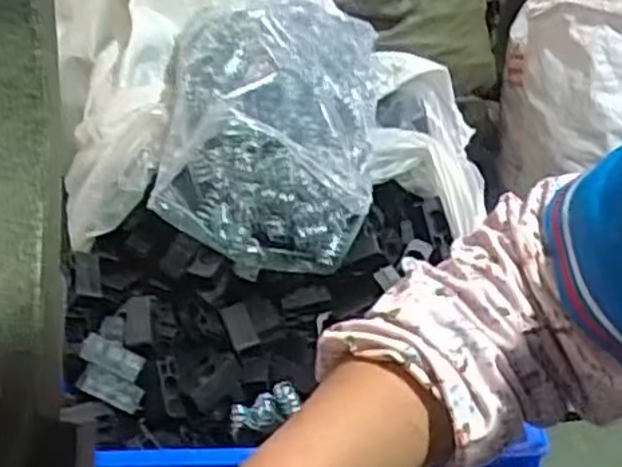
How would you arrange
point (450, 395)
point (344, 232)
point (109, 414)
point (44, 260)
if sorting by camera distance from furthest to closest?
point (344, 232) > point (109, 414) > point (450, 395) > point (44, 260)

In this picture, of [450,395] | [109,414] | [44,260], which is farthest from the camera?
[109,414]

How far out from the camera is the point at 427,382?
1.063 feet

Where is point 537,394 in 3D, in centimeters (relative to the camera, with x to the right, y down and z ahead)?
(9.7, 6.9, 35.4)

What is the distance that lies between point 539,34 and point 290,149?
5.199ft

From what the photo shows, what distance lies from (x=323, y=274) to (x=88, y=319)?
0.584 ft

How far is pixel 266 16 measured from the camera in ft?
2.157

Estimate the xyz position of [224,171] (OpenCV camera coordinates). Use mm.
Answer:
(-65, -46, 616)

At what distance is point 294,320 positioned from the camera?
2.102 feet

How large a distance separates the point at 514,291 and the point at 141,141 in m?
0.374

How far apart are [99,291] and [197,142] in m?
0.133

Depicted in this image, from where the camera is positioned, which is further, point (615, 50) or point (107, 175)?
point (615, 50)

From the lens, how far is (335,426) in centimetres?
31.5

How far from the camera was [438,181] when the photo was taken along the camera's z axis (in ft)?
2.271

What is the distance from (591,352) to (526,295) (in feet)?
0.115

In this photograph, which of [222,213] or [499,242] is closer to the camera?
[499,242]

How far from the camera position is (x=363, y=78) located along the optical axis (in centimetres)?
69.6

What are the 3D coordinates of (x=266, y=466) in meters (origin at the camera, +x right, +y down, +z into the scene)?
(-0.016, 0.085, 0.302)

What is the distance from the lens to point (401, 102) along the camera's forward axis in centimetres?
74.7

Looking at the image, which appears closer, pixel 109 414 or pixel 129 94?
pixel 109 414

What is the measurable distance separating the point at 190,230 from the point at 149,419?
138mm

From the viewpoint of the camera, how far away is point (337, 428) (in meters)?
0.313

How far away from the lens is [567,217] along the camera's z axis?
328 mm
